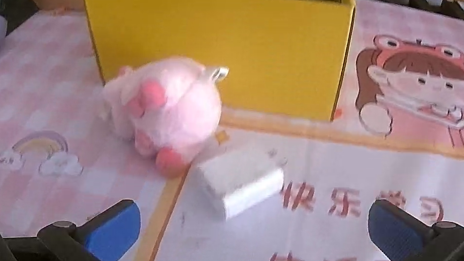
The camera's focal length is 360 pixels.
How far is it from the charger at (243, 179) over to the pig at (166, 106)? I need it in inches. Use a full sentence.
The charger at (243, 179) and the pig at (166, 106) are 3 in apart.
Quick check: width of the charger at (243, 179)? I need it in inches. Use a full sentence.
To fit around the charger at (243, 179), the fingers should spread 2 in.
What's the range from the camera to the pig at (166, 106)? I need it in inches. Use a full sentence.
Judging by eye, the pig at (166, 106) is 10 in from the camera.
